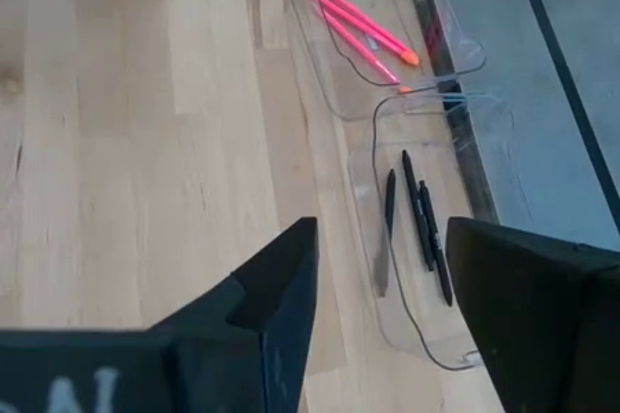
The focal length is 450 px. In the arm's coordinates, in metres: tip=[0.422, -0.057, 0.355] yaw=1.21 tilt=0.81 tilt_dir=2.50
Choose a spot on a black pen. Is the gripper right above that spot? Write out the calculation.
Black pen: at (425, 192)
Going straight down, the gripper lands at: (241, 326)
Offset right in the image ≈ 0.204 m
Offset up in the image ≈ 0.159 m
Image right, in the arm's axes = (cos(yaw), sin(yaw)) = (cos(1.21), sin(1.21)) = (0.353, 0.936)
Image up, in the arm's axes = (-sin(yaw), cos(yaw)) = (-0.936, 0.353)
Move = offset right × image right + offset up × image up = 0.204 × (0.353, 0.936) + 0.159 × (-0.936, 0.353) = (-0.077, 0.247) m
Goal = tip + move = (0.422, -0.057) + (-0.077, 0.247) = (0.345, 0.190) m
Length of the move = √((-0.077)² + 0.247²) = 0.259 m
Lined up (within 0.02 m)? 0.259 ≥ 0.02, so no
